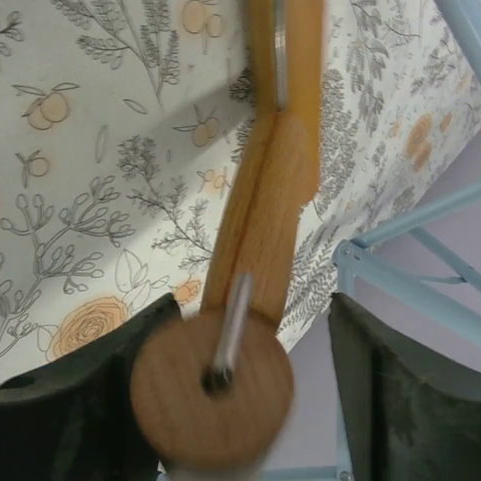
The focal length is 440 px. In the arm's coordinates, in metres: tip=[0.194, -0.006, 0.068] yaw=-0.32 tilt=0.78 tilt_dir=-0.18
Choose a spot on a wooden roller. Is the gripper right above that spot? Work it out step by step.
Wooden roller: at (209, 430)
Going straight down, the gripper lands at: (141, 206)
Gap right in the image ≈ -0.045 m (measured parallel to the ground, though from here the point appears right of the landing spot)
Gap up in the image ≈ 0.026 m (measured parallel to the ground, though from here the point appears below the landing spot)
Image right, in the arm's axes = (cos(yaw), sin(yaw)) = (cos(-0.32), sin(-0.32)) = (0.949, -0.315)
Image up, in the arm's axes = (-sin(yaw), cos(yaw)) = (0.315, 0.949)
Move = gap right × image right + gap up × image up = -0.045 × (0.949, -0.315) + 0.026 × (0.315, 0.949) = (-0.035, 0.039) m
Goal = tip + move = (0.194, -0.006) + (-0.035, 0.039) = (0.159, 0.033) m
Distance to move = √((-0.035)² + 0.039²) = 0.052 m
Lined up (within 0.02 m)? 0.052 ≥ 0.02, so no
